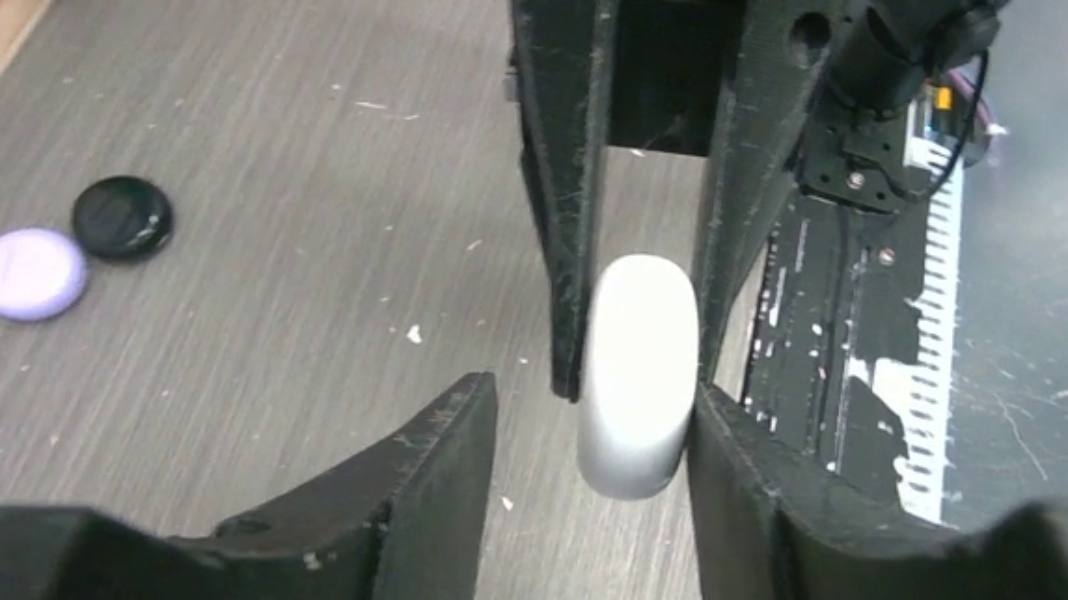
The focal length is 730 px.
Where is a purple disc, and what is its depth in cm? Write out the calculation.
Position in the image: (43, 265)
Edge pixels: (43, 230), (43, 319)
Size in the image = 319 − 230 = 89 px
Real size ≈ 4.7 cm
Distance = focal length × real size / size in the image = 730 × 4.7 / 89 = 38.6 cm
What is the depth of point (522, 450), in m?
0.40
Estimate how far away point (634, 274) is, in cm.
13.7
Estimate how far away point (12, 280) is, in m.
0.36
